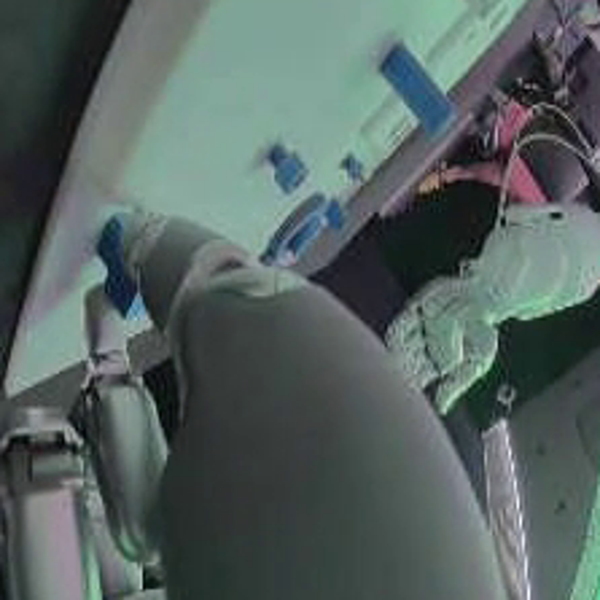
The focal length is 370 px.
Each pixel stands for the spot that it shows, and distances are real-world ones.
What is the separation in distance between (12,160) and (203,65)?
0.177 feet

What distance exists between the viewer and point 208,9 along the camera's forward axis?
0.236 ft

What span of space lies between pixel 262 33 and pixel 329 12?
2.8 centimetres

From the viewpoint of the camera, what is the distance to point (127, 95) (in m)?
0.080

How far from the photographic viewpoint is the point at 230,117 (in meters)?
0.109

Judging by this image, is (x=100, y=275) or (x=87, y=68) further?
(x=100, y=275)

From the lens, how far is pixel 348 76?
0.496 feet

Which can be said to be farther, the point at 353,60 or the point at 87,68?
the point at 353,60

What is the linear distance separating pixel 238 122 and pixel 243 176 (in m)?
0.033

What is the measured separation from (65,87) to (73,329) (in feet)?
0.351

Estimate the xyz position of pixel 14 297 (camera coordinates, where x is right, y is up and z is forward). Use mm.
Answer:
(-104, 5, 106)

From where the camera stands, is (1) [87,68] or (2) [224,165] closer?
(1) [87,68]

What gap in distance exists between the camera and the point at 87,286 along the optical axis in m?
0.132

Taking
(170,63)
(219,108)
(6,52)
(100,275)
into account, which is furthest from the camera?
(100,275)

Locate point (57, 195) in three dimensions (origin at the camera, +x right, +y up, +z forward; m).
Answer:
(-0.071, 0.029, 0.093)

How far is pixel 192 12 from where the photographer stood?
0.071 m

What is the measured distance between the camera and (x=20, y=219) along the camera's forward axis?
8.8 centimetres

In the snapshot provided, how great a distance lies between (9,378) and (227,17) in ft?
0.497

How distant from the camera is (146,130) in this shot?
0.084 metres

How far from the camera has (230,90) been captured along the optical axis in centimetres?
9.9

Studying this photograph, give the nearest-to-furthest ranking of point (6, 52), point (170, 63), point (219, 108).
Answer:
point (6, 52) < point (170, 63) < point (219, 108)

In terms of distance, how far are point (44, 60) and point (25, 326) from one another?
9.1 centimetres

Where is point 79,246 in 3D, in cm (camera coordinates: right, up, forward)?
(-7.7, 1.8, 11.2)
